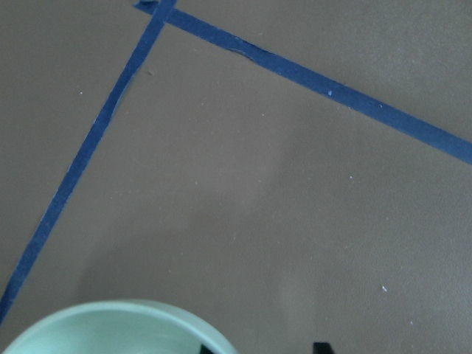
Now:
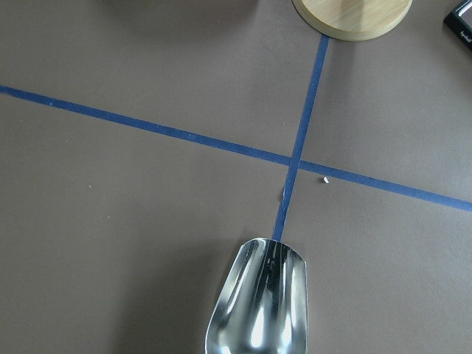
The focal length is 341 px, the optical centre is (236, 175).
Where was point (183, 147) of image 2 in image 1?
out of view
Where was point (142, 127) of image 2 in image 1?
out of view
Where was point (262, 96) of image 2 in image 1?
out of view
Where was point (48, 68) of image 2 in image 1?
[335, 16]
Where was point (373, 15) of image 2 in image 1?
out of view
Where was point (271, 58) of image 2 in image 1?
out of view
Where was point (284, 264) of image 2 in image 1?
out of view
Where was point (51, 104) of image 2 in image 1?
[329, 93]
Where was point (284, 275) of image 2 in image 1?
out of view
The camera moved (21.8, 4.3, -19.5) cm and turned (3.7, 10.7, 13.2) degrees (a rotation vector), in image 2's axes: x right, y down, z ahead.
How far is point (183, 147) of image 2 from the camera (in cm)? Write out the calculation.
Match in image 1: out of view, so can't triangulate
Depth: about 38.6 cm
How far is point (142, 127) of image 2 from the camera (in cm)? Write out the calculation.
Match in image 1: out of view, so can't triangulate
Depth: about 38.9 cm
